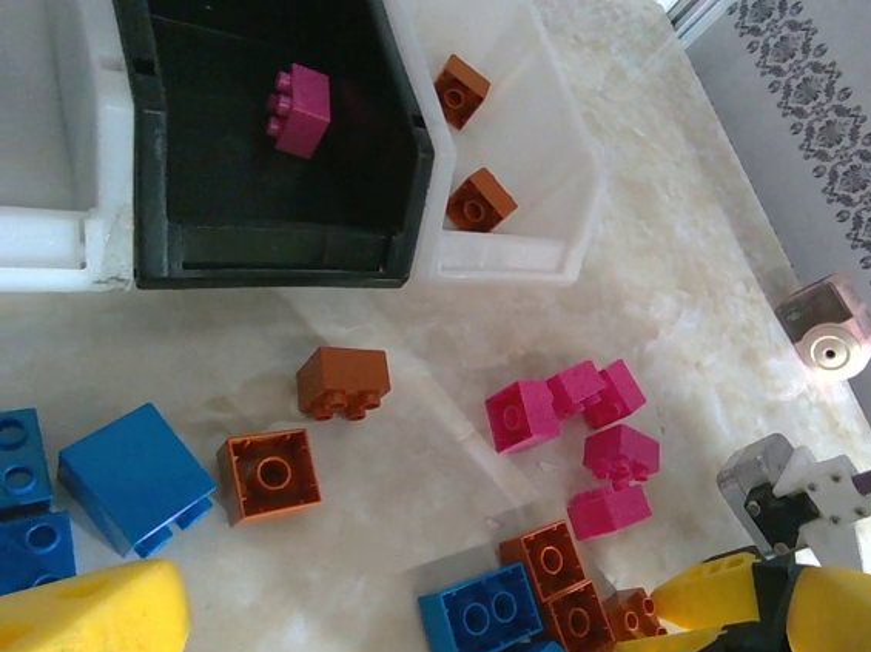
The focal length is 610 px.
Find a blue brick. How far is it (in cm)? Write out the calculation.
Pixel: (484, 615)
Edge pixels: (427, 637), (533, 600)
Size in pixels = sqrt((533 - 427)**2 + (637 - 600)**2) = 112 px
True size ~ 5.1 cm
Depth = focal length * true size / size in pixels = 610 * 5.1 / 112 = 27.8 cm
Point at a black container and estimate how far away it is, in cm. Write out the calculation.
Pixel: (248, 231)
Edge pixels: (135, 144), (428, 142)
Size in pixels = sqrt((428 - 135)**2 + (144 - 142)**2) = 293 px
True size ~ 11.8 cm
Depth = focal length * true size / size in pixels = 610 * 11.8 / 293 = 24.6 cm
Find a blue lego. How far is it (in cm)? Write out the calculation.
Pixel: (131, 473)
Edge pixels: (97, 431), (170, 524)
Size in pixels = sqrt((170 - 97)**2 + (524 - 431)**2) = 118 px
True size ~ 3.9 cm
Depth = focal length * true size / size in pixels = 610 * 3.9 / 118 = 20.2 cm
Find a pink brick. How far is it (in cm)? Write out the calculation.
Pixel: (299, 104)
Edge pixels: (284, 151), (314, 71)
Size in pixels = sqrt((314 - 284)**2 + (151 - 71)**2) = 85 px
True size ~ 4.4 cm
Depth = focal length * true size / size in pixels = 610 * 4.4 / 85 = 31.6 cm
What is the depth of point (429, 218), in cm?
28.9
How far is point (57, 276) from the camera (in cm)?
21.0
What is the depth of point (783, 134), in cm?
71.2
